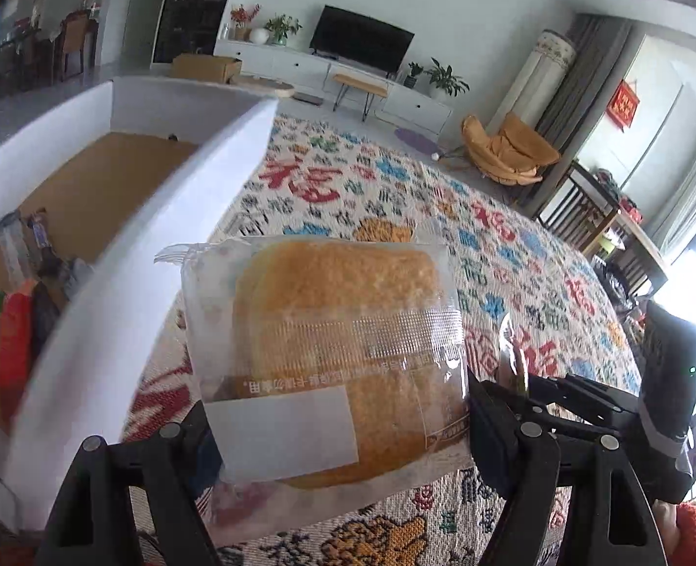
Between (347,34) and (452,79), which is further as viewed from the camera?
(452,79)

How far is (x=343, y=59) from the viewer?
223.9cm

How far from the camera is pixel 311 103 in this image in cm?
224.7

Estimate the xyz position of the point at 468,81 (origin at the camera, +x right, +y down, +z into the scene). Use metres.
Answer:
(1.144, -1.924, 2.222)

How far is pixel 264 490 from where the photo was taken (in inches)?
2.84

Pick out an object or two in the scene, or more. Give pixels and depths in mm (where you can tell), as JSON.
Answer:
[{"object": "clear-wrapped bread packet", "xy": [340, 344]}, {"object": "white box", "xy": [160, 227], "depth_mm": 161}, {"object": "patterned cloth", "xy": [394, 207], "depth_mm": 448}]

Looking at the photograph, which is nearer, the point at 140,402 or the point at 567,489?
the point at 140,402

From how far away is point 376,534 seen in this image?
0.16 m

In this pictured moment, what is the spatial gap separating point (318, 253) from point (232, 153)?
236mm

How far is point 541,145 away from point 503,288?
2303mm

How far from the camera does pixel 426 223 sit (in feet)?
1.48

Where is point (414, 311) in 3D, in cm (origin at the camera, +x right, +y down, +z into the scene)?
(2.1, 0.9, 9.2)

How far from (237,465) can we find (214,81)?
114.23 inches

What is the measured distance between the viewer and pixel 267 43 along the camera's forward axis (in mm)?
2098

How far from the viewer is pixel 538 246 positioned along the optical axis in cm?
59.7

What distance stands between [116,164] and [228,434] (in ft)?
1.40

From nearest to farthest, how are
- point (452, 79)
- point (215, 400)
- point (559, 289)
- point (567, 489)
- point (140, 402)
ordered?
point (215, 400), point (140, 402), point (567, 489), point (559, 289), point (452, 79)

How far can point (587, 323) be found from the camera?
0.47 meters
